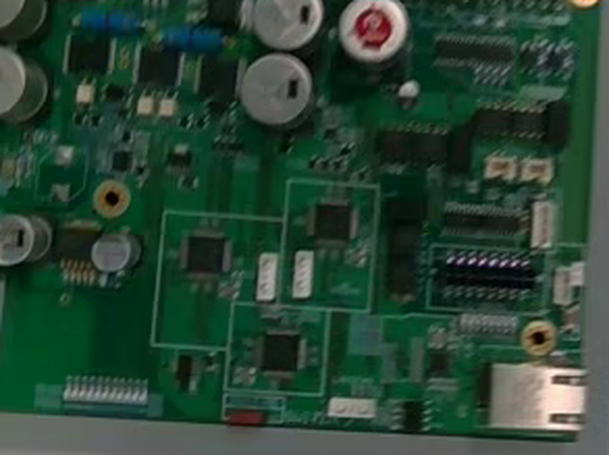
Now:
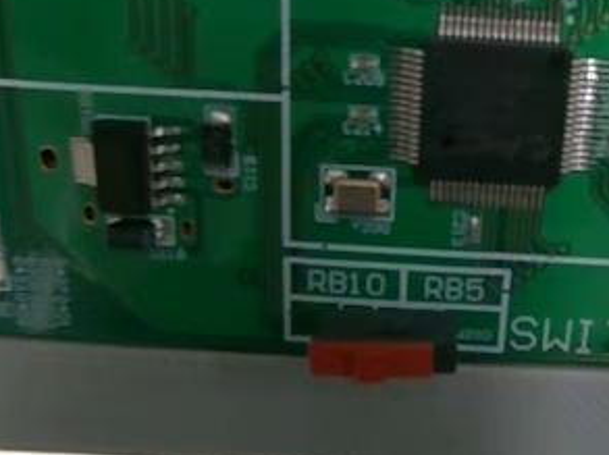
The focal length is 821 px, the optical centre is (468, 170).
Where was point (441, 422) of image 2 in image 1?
[265, 446]
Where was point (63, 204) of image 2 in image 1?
[166, 378]
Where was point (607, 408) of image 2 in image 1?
[314, 441]
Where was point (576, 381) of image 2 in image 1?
[304, 432]
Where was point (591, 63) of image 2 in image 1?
[305, 340]
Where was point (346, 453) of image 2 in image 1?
out of view
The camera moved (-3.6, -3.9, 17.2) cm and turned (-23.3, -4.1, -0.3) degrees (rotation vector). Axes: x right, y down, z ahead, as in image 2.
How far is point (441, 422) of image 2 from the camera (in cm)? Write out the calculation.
Same point in image 1: (265, 446)
Lens distortion: small
Without the rotation = (265, 446) rotated by (23.3, 4.1, 0.3) degrees = (335, 100)
Disparity in y = 100 − 422 = -322 px
Pixels from centre = 100 − 170 = -70 px
Depth = (focal length × move down − pixels from centre × move ahead) ÷ disparity = (821 × (-3.9) − (-70) × 17.2) ÷ (-322) = (-3201.9 − (-1204)) ÷ (-322) = -1997.9 ÷ (-322) = 6.2 cm
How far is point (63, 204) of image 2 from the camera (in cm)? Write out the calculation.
Same point in image 1: (166, 378)
Lens distortion: small
Without the rotation = (166, 378) rotated by (23.3, 4.1, 0.3) degrees = (236, 36)
Disparity in x = 236 − 63 = 173 px
Pixels from centre = 236 − 468 = -232 px
Depth = (focal length × move right − pixels from centre × move ahead) ÷ disparity = (821 × (-3.6) − (-232) × 17.2) ÷ 173 = (-2955.6 − (-3990.4)) ÷ 173 = 1034.8 ÷ 173 = 6.0 cm
